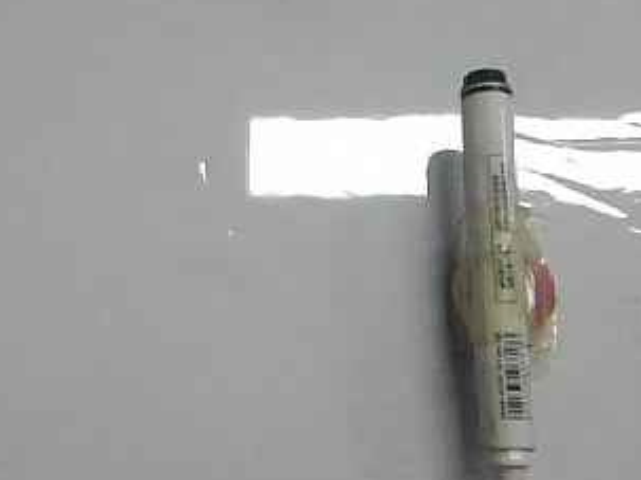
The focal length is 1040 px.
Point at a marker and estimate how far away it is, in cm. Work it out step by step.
Pixel: (496, 267)
Edge pixels: (469, 312), (528, 308)
Span in pixels = sqrt((528 - 469)**2 + (312 - 308)**2) = 59 px
Actual span ~ 1.6 cm
Depth = focal length * actual span / span in pixels = 1040 * 1.6 / 59 = 28.2 cm
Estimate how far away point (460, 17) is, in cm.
35.1
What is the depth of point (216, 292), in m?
0.310
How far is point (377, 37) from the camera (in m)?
0.346
